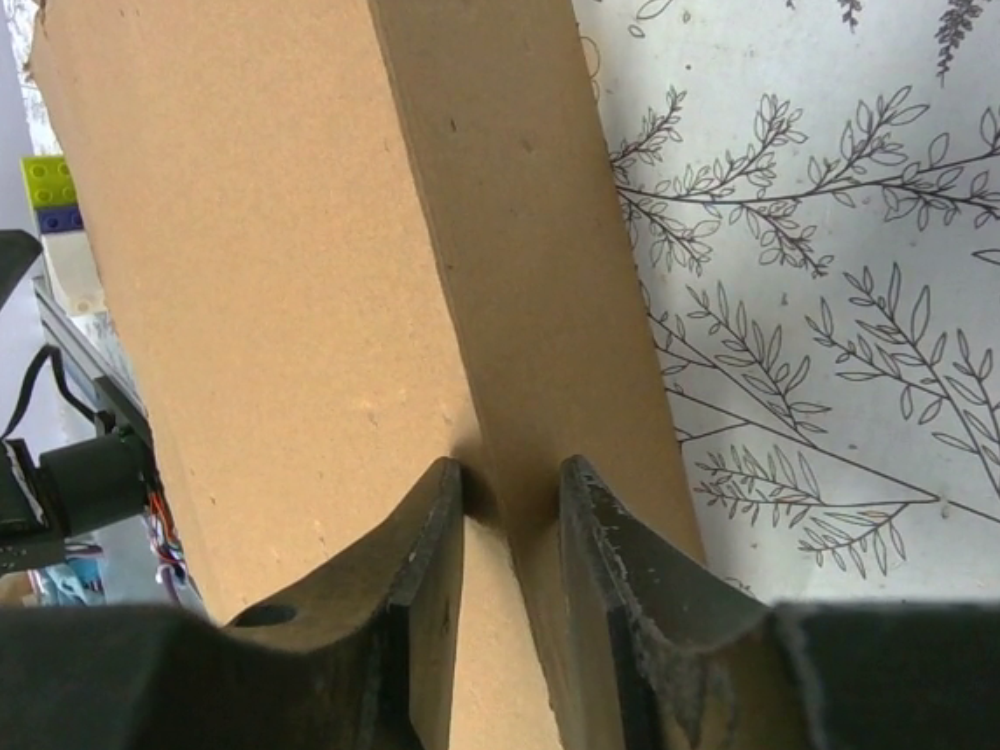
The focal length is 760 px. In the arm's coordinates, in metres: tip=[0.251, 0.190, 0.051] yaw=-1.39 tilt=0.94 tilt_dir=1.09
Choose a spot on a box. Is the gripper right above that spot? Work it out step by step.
Box: pixel (322, 109)
Going straight down, the gripper lands at: (634, 416)
Gap right in the picture ≈ -0.040 m
Gap up in the picture ≈ 0.067 m
Picture right, in the arm's axes = (cos(yaw), sin(yaw)) = (cos(-1.39), sin(-1.39)) = (0.180, -0.984)
Picture up, in the arm's axes = (-sin(yaw), cos(yaw)) = (0.984, 0.180)
Move = gap right × picture right + gap up × picture up = -0.040 × (0.180, -0.984) + 0.067 × (0.984, 0.180) = (0.059, 0.051) m
Target = tip + move = (0.251, 0.190) + (0.059, 0.051) = (0.310, 0.241) m
Length of the move = √(0.059² + 0.051²) = 0.078 m
Lined up (within 0.02 m)? 0.078 ≥ 0.02, so no
